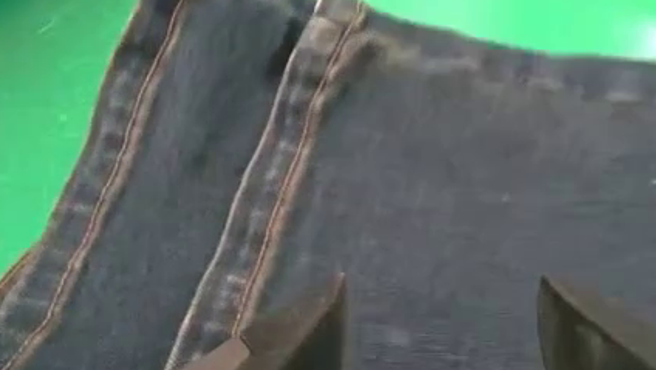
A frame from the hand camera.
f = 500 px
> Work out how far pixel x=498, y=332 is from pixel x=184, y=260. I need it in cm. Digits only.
13.1
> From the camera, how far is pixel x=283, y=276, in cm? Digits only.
20.5
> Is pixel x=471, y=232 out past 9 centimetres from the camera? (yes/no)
yes
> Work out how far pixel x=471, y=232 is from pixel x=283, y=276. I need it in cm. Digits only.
8.0
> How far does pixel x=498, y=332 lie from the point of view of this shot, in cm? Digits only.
18.1
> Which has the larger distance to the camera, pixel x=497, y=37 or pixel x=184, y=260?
pixel x=497, y=37
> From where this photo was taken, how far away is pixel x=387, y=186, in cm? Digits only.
22.2
